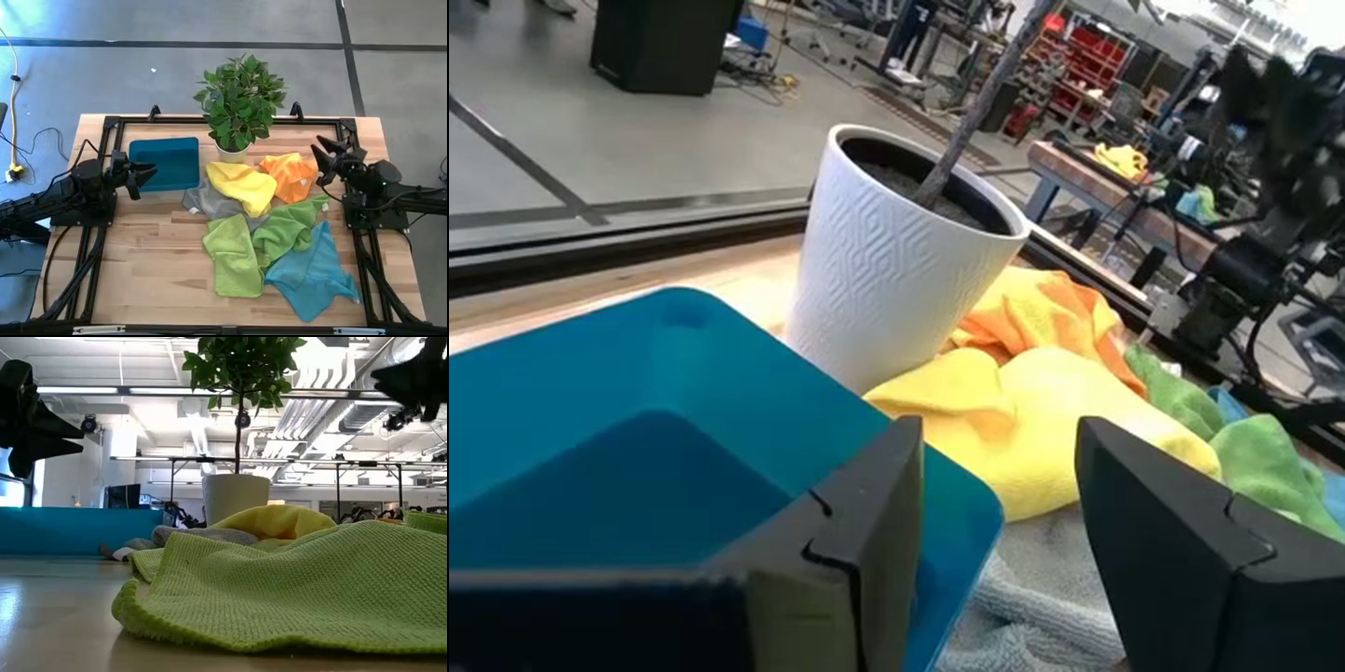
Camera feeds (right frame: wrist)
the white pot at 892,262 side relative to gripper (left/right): left
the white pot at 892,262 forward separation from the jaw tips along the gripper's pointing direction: 222 mm
